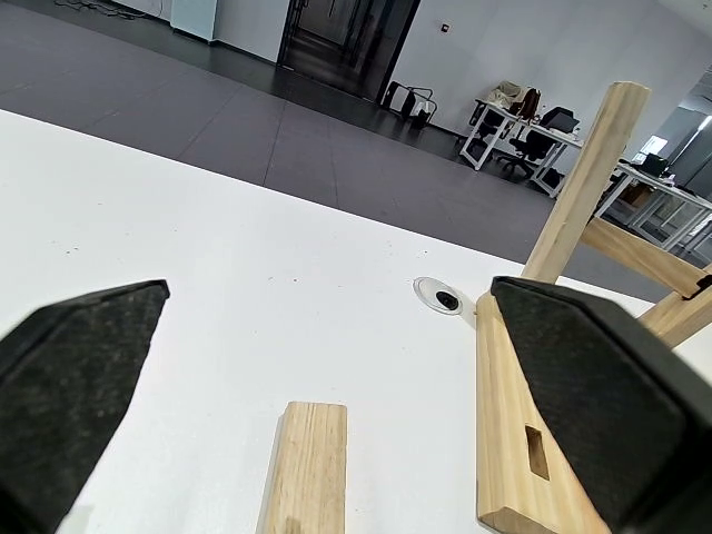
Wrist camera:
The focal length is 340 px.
Prompt: Work out how far the surface at column 199, row 269 is from the camera's viewpoint.
Response: 28.4 cm from the camera.

Prompt: Let me know whether the surface at column 434, row 507 is farther from the camera than 10 cm.
Response: Yep

Prompt: What's the distance from my viewpoint to the surface at column 450, row 402?
Response: That's 26.7 cm.

Prompt: Which is nearer in depth, the surface at column 444, row 280 or the surface at column 515, row 419?
Response: The surface at column 515, row 419 is nearer the lens.

Prompt: In this photo, does the surface at column 227, row 357 lie less than 30 cm from the point the shot was taken from?
Response: Yep

Prompt: Please report the distance between the lens and the surface at column 40, row 227.
Response: Roughly 25.9 cm.

Prompt: How far apart are the surface at column 434, row 507 and the surface at column 199, row 269 in real space, point to point?
Response: It's about 24.4 cm.

Prompt: How far off is the surface at column 450, row 402 from the surface at column 515, row 419?
Response: They're about 4.7 cm apart.

